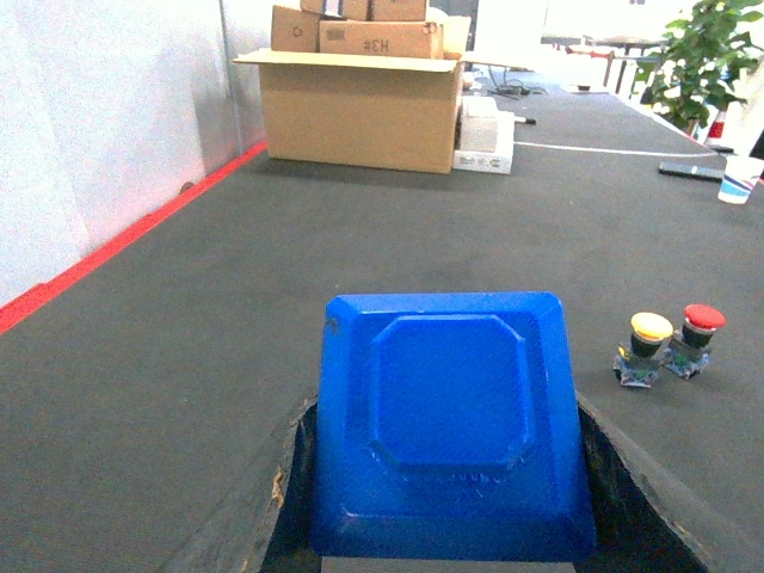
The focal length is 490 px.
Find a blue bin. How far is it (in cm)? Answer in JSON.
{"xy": [449, 458], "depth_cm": 7.4}
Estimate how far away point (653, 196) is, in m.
1.09
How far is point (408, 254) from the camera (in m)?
0.80
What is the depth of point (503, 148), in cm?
121.7
